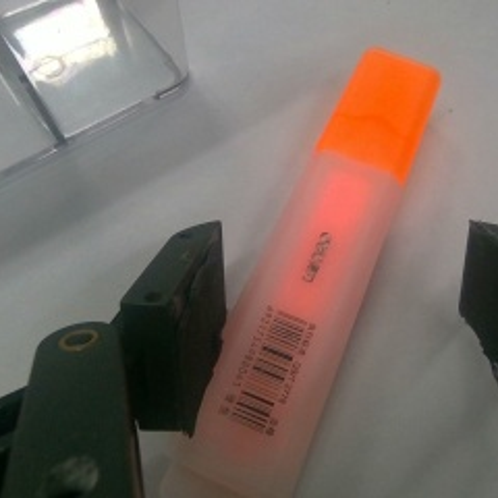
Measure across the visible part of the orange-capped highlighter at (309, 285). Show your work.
Real size ~ 2.3 cm
Endpoints: (259, 267), (360, 304)
Size in pixels = sqrt((360 - 259)**2 + (304 - 267)**2) = 108 px
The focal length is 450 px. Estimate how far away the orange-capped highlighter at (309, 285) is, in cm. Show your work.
Distance = focal length * real size / size in pixels = 450 * 2.3 / 108 = 9.6 cm
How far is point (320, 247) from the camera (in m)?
0.099
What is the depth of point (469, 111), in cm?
13.9
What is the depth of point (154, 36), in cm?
14.0
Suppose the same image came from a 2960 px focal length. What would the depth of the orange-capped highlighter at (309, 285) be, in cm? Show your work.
Distance = focal length * real size / size in pixels = 2960 * 2.3 / 108 = 63.0 cm
